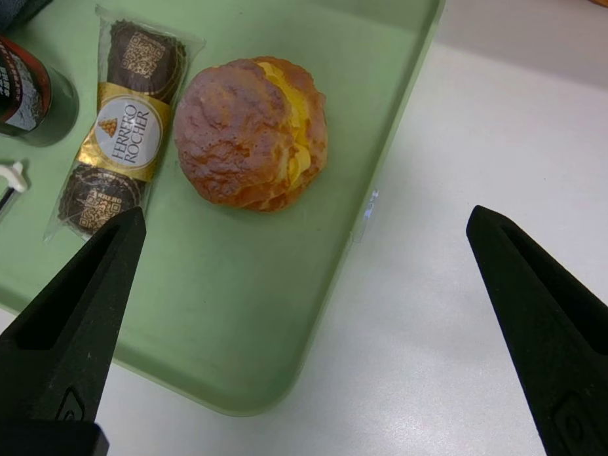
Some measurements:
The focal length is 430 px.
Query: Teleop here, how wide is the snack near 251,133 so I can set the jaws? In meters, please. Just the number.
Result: 0.072
